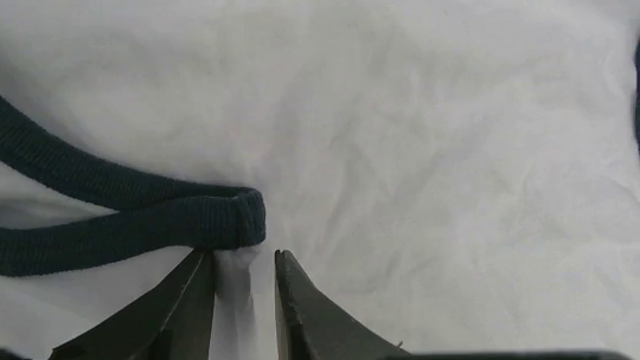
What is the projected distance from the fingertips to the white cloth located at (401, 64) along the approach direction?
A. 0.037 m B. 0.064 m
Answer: B
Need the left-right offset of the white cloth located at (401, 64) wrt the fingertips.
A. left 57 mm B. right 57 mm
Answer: B
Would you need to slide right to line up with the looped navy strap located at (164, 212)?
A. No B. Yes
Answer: A
